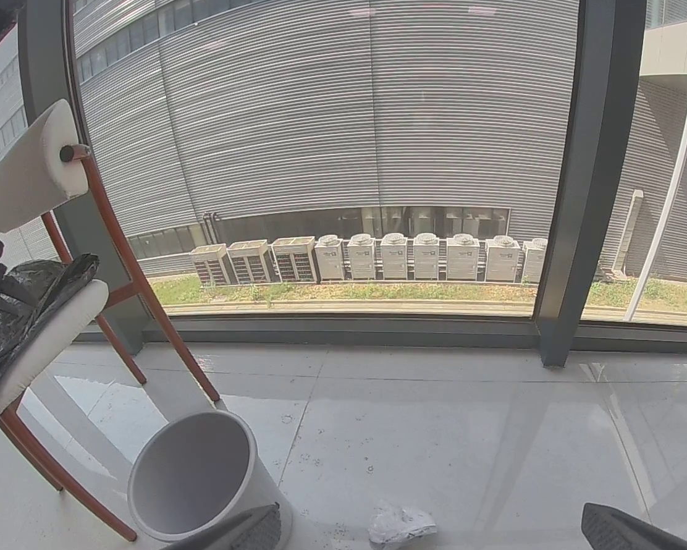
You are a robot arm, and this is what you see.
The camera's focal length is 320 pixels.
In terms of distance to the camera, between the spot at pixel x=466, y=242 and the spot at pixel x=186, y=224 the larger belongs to the spot at pixel x=186, y=224.
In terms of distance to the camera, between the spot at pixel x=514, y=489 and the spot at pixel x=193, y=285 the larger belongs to the spot at pixel x=193, y=285.
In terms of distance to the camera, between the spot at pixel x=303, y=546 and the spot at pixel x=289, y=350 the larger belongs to the spot at pixel x=289, y=350.
